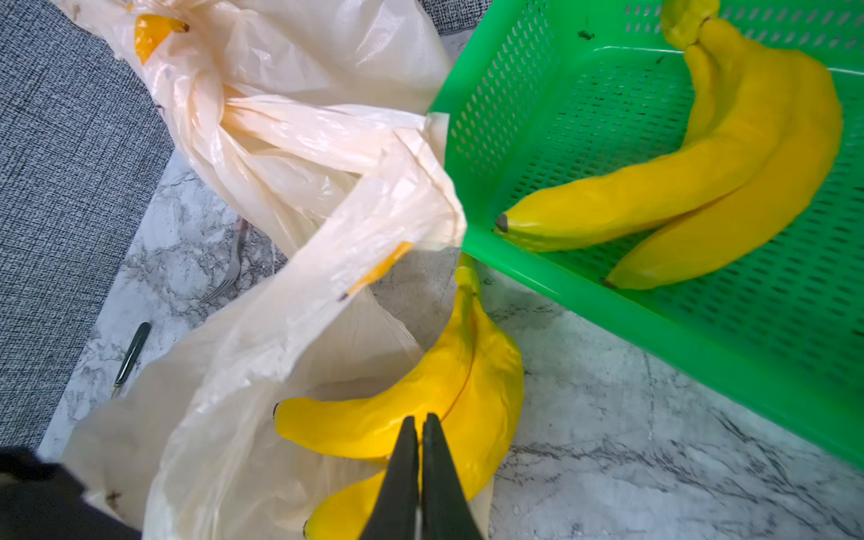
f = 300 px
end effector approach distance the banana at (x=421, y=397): 0.065 m
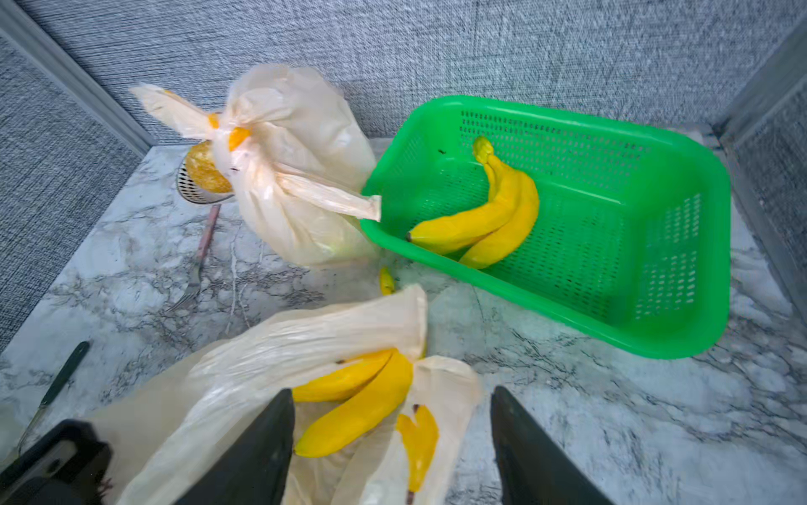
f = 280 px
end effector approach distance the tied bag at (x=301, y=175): 0.228 m
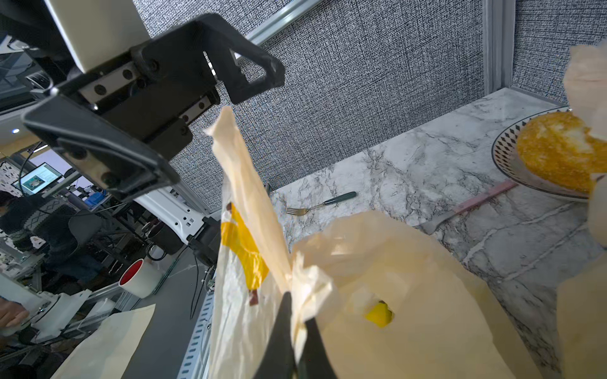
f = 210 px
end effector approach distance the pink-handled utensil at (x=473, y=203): 0.256 m
